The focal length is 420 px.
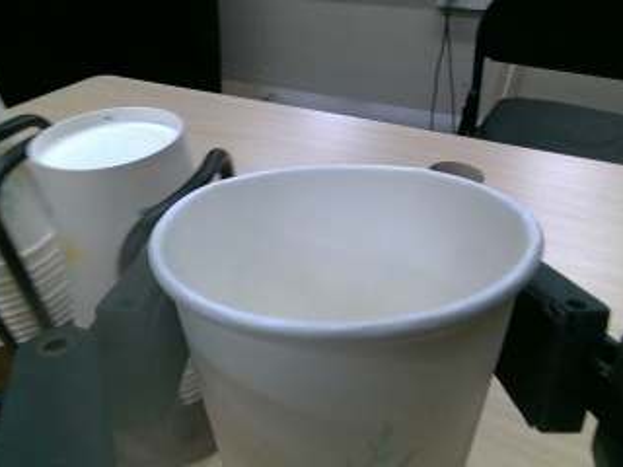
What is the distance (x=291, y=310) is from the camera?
4.30 inches

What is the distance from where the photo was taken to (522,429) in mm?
207

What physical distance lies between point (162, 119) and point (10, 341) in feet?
0.452

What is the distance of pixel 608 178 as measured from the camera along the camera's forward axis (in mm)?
396

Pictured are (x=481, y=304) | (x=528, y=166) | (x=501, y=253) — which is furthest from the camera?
(x=528, y=166)

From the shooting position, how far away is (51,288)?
22.0cm

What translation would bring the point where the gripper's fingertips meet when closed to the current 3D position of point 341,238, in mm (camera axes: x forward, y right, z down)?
(-9, 4, -5)

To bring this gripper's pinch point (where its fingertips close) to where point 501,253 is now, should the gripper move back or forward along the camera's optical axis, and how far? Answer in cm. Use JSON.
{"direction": "back", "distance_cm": 3.5}

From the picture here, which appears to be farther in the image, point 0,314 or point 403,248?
point 0,314

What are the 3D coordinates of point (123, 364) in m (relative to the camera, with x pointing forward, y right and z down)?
(0.068, -0.031, 0.022)

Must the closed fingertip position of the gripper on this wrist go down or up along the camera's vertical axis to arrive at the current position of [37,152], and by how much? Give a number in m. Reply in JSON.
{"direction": "up", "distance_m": 0.034}

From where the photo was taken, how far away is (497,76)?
133.5 centimetres

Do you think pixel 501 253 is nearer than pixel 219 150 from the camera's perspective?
Yes

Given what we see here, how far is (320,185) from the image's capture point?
0.319 ft

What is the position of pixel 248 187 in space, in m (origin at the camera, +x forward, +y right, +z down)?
(0.092, -0.014, -0.010)

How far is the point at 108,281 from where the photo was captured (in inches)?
5.95

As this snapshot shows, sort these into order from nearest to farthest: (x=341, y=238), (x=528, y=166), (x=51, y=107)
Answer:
(x=341, y=238) → (x=528, y=166) → (x=51, y=107)

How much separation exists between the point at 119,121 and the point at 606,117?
4.041 feet

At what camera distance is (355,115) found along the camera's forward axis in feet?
5.405

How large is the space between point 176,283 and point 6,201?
17.6 centimetres

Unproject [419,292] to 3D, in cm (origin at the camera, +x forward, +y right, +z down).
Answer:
(9.7, 2.4, 1.3)

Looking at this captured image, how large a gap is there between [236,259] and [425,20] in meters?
1.478

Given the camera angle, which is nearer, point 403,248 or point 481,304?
point 481,304

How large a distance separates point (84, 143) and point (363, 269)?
0.112 meters

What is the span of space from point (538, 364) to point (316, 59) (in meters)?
1.634

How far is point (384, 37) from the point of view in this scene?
142.9 centimetres

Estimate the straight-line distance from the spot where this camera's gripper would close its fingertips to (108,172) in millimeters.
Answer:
74
